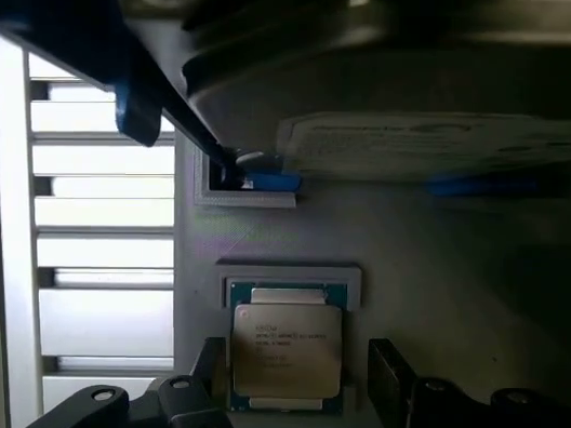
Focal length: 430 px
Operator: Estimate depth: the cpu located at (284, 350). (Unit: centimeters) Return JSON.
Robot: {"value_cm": 16.1}
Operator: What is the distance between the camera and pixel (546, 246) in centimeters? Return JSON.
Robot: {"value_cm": 17.8}
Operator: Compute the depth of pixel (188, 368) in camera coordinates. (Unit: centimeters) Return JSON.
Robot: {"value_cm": 17.4}
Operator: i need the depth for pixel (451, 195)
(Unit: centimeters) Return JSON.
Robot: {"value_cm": 17.0}
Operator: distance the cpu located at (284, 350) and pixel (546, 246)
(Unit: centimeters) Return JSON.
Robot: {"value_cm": 11.5}
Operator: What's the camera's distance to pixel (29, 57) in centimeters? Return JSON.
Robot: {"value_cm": 17.3}
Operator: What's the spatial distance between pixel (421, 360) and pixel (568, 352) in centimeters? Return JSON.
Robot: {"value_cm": 6.1}
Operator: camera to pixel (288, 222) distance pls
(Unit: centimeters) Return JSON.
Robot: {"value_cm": 17.3}
